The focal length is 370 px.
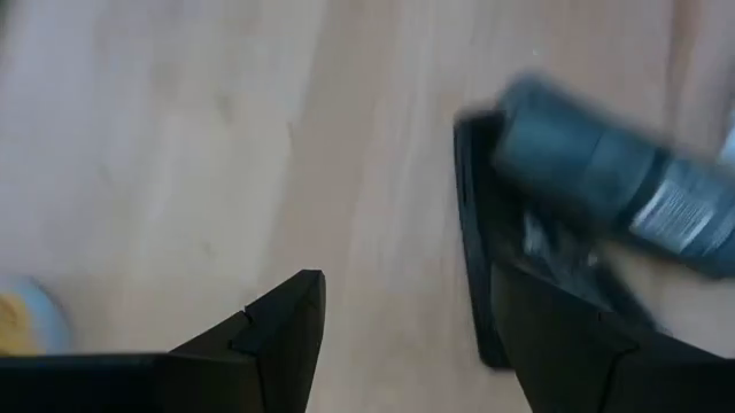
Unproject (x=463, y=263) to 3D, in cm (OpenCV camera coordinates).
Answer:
(4.6, 2.6, 18.3)

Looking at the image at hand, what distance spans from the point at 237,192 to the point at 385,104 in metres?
0.101

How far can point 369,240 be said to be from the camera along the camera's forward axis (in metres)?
0.197

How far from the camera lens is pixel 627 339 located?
0.062 meters

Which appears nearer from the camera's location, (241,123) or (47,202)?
(241,123)

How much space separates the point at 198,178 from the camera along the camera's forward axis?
230 mm

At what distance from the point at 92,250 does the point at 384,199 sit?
19.4 cm

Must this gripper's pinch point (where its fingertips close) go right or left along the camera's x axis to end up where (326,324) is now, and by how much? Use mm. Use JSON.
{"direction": "left", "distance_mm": 33}

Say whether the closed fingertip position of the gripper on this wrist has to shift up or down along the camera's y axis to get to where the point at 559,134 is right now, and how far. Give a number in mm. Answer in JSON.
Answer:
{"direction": "up", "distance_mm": 49}

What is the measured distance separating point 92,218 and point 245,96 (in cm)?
13.1

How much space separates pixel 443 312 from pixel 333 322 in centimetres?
5.7

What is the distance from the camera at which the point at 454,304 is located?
181 mm

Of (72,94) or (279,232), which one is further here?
(72,94)

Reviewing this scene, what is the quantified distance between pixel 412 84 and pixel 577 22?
9.0 centimetres

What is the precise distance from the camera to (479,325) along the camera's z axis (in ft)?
0.570

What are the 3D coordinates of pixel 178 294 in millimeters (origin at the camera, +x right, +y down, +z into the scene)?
(-113, 49, 217)

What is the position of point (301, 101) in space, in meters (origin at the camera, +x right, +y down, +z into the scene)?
(-0.041, -0.065, 0.223)

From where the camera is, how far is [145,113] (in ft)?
0.821

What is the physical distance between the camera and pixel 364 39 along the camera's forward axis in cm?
22.1

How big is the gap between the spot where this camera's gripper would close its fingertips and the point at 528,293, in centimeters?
3.7

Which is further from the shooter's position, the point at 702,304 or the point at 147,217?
the point at 147,217

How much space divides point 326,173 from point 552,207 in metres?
0.117

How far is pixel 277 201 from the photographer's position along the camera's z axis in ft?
0.701

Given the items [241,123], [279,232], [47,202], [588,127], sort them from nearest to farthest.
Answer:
1. [588,127]
2. [279,232]
3. [241,123]
4. [47,202]

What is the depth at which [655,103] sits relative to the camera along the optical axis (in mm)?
176

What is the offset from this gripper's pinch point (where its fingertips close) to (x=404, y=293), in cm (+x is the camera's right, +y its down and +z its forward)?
(0.7, 2.2, 7.8)

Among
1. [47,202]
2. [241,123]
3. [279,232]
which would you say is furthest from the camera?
[47,202]
